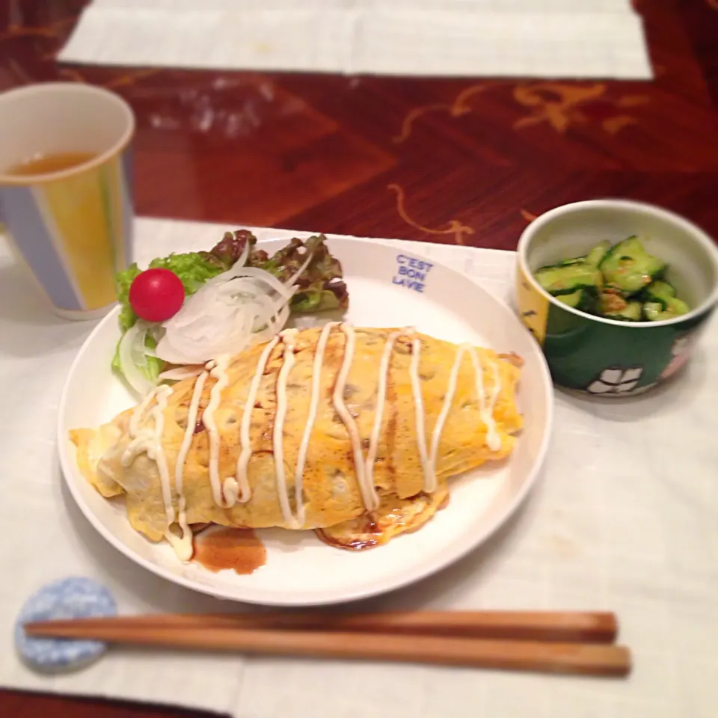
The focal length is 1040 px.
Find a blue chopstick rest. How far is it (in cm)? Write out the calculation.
Location: (63, 609)
Edges: (31, 667), (95, 581)
Size in pixels = √((95 − 31)² + (667 − 581)²) = 107 px
Physical size ≈ 4.2 cm
Distance from the camera = focal length × physical size / size in pixels = 1040 × 4.2 / 107 = 40.8 cm
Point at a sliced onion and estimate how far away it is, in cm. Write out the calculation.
Location: (226, 316)
Edges: (156, 354), (294, 288)
Size in pixels = √((294 − 156)² + (354 − 288)²) = 153 px
Physical size ≈ 7.4 cm
Distance from the camera = focal length × physical size / size in pixels = 1040 × 7.4 / 153 = 50.3 cm
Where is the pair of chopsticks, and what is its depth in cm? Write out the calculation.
Location: (379, 638)
Edges: (25, 629), (626, 651)
Size in pixels = √((626 − 25)² + (651 − 629)²) = 601 px
Physical size ≈ 23.2 cm
Distance from the camera = focal length × physical size / size in pixels = 1040 × 23.2 / 601 = 40.1 cm
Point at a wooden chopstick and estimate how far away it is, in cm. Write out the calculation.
Location: (366, 647)
Edges: (29, 629), (626, 660)
Size in pixels = √((626 − 29)² + (660 − 629)²) = 598 px
Physical size ≈ 22.9 cm
Distance from the camera = focal length × physical size / size in pixels = 1040 × 22.9 / 598 = 39.8 cm
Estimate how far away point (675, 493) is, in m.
0.446
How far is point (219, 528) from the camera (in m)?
0.444
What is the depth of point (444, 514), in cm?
44.2
